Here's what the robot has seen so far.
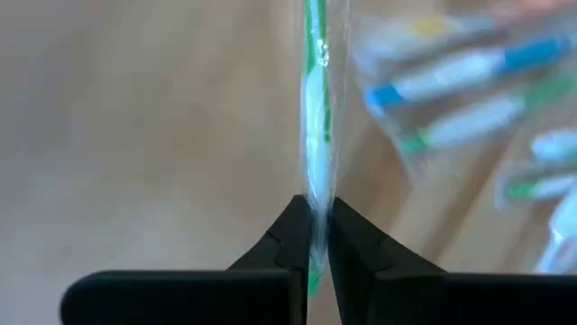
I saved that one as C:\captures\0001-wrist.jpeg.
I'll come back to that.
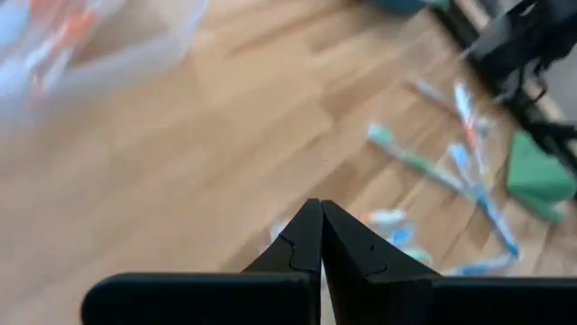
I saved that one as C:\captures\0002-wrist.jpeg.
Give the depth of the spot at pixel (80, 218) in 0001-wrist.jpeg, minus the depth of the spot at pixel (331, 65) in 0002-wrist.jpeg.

-30.3 centimeters

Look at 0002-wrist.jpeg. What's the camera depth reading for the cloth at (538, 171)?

49.1 centimeters

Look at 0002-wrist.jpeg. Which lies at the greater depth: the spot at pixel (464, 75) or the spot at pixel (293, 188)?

the spot at pixel (464, 75)

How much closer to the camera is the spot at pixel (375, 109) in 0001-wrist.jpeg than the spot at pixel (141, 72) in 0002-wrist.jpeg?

16.1 centimeters

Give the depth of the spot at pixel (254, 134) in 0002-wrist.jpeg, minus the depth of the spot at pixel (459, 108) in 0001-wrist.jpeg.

17.8 centimeters

